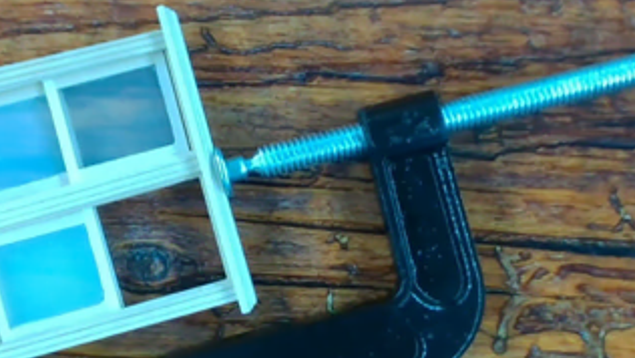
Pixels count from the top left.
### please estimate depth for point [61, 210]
About 42.0 cm

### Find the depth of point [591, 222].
About 45.1 cm

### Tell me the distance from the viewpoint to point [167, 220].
About 43.8 cm

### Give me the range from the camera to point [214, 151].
About 41.8 cm

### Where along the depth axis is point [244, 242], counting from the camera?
About 44.0 cm

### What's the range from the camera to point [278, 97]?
About 44.3 cm

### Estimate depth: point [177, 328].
About 43.5 cm

